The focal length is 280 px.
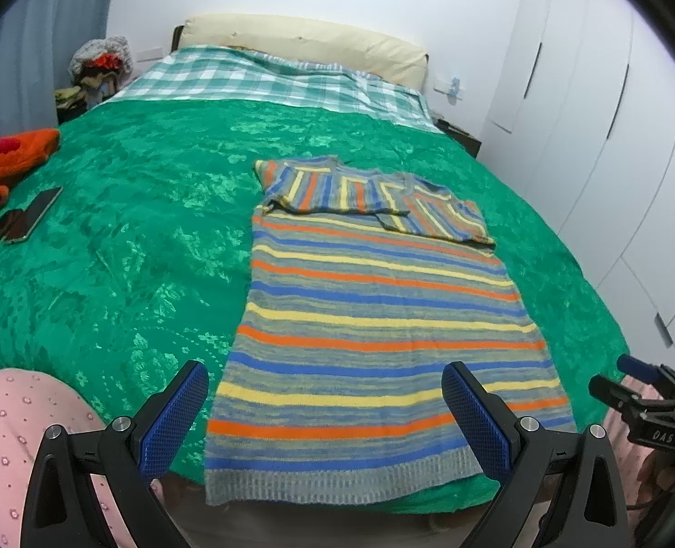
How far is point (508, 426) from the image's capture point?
2.47 inches

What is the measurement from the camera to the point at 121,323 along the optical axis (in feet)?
0.59

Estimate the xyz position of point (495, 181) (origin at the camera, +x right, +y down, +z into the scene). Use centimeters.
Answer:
(49.9, -28.9, 74.3)

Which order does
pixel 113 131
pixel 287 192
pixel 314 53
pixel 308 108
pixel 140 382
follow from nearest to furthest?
pixel 140 382, pixel 287 192, pixel 113 131, pixel 308 108, pixel 314 53

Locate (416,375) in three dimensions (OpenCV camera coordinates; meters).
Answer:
(0.068, 0.086, 0.221)

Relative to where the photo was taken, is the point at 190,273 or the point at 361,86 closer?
the point at 190,273

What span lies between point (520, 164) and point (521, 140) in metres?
0.18

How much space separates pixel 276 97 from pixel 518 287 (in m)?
1.23

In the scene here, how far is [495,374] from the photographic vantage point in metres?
0.24

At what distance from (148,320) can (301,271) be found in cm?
15.5

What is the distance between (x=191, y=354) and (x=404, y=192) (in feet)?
1.41

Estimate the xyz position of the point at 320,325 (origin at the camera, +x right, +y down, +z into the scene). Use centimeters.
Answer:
(-1.5, 4.4, 23.8)

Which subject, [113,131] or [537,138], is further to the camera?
[537,138]

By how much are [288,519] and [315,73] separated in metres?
1.72

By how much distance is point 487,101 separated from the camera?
1718mm

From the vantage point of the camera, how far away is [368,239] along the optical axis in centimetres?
34.9

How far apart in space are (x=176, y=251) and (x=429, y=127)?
134.5 cm

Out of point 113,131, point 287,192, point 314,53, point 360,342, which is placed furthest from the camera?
point 314,53

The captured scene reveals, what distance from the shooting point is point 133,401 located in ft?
0.47

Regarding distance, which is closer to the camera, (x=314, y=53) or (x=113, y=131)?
(x=113, y=131)

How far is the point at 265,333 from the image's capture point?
0.715 feet

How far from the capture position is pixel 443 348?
248mm

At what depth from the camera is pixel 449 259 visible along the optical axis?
359 millimetres
